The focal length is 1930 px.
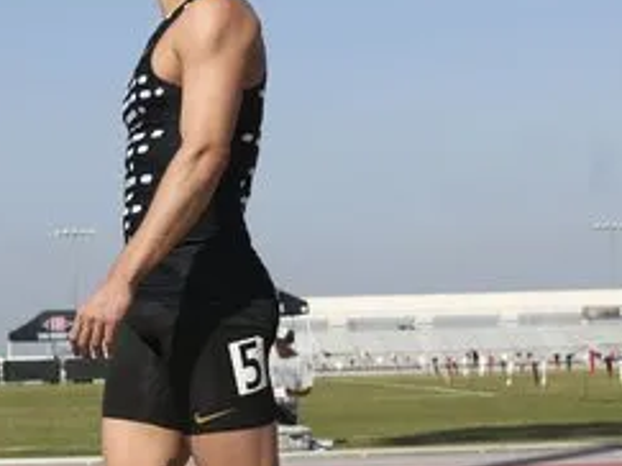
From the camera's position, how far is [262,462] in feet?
15.2

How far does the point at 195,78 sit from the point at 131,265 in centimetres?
49

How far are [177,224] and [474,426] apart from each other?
22.8 m

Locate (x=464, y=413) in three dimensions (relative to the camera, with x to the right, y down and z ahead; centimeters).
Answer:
(267, 313, 3340)

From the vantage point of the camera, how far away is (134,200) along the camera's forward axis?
477 cm

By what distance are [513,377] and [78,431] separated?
42296mm

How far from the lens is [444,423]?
29249mm

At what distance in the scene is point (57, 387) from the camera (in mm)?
66586

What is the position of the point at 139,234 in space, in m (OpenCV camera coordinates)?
(-0.40, 0.00, 4.50)

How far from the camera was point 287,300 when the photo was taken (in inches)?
1450

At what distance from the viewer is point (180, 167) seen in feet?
14.8

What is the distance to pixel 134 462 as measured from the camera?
15.3ft

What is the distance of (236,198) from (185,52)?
394 millimetres

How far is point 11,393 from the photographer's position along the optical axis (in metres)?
60.0

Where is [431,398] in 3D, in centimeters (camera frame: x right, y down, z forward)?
(281, 386, 4497)

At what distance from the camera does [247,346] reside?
4633 mm

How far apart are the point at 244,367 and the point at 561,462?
13524 mm
